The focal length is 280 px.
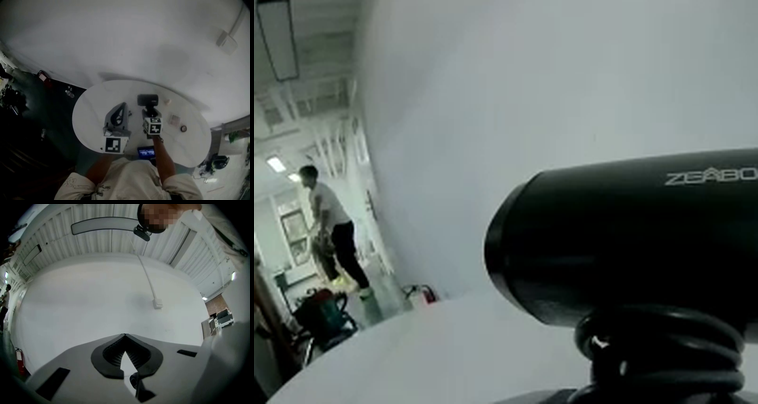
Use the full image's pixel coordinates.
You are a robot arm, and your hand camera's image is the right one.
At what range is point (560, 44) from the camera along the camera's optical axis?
44.8 cm

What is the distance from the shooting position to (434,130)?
1.01 metres

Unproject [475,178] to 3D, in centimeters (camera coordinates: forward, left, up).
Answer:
(81.8, 8.0, 6.2)

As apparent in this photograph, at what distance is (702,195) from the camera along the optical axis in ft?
0.25

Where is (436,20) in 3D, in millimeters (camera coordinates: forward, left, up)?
(851, 238, 521)

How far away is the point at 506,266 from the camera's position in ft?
0.37

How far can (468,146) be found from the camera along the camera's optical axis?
0.81m

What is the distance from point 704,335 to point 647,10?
0.40 m

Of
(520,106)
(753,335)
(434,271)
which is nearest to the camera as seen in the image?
(753,335)

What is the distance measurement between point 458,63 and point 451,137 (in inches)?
8.39

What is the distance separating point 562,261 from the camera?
0.10 metres

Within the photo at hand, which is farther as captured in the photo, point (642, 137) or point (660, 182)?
point (642, 137)

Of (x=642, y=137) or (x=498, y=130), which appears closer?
(x=642, y=137)

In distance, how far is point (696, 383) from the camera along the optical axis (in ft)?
0.20

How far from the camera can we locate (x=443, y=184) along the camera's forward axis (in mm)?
1041

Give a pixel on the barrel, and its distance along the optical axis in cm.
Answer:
[653,238], 8.1 cm

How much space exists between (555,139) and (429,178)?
76.4 centimetres

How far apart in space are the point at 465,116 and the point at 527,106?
0.27 metres
